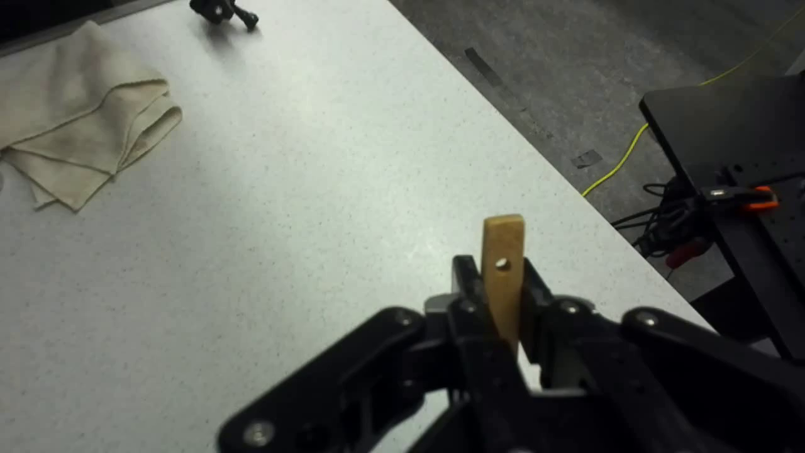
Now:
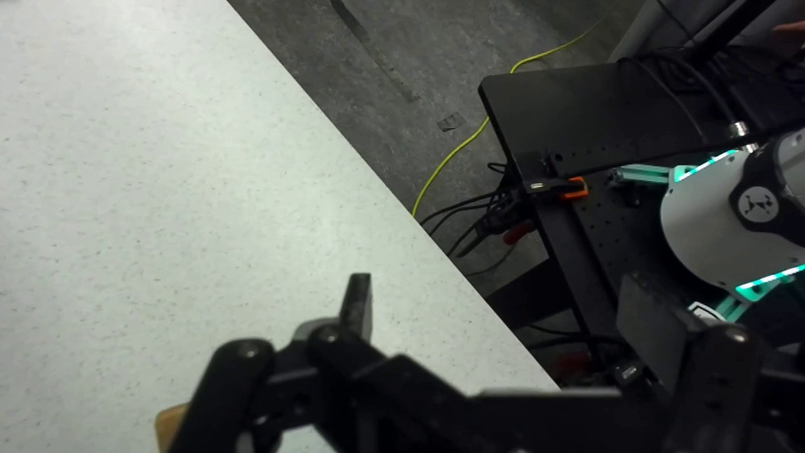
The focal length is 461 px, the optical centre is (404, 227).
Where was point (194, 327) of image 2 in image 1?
[396, 291]
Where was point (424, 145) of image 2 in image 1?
hidden
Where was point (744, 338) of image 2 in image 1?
on the gripper
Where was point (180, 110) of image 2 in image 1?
[380, 112]
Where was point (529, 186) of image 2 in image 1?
[709, 193]
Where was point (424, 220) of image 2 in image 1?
hidden
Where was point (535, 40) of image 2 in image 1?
[678, 76]
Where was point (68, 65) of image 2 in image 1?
[296, 79]
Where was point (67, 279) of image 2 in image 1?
[296, 243]
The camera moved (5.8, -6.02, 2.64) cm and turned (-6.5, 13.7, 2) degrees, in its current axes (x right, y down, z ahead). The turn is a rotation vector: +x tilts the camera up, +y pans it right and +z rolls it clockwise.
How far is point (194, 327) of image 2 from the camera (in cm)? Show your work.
In image 1: (396, 291)
Lens distortion: small
Corrected for the turn = (396, 291) rotated by (6.5, -13.7, -2) degrees = (285, 241)
Parallax in x = 285 - 194 = 91 px
Pixels from centre = 285 - 404 = -119 px
Depth = (focal length × move right - pixels from centre × move ahead) / parallax = (461 × 5.8 - (-119) × 2.64) / 91 = (2673.8 - (-314.16)) / 91 = 2987.96 / 91 = 32.8 cm
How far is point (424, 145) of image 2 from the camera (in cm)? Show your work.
In image 1: hidden, so can't triangulate
Estimated depth ≈ 153.4 cm
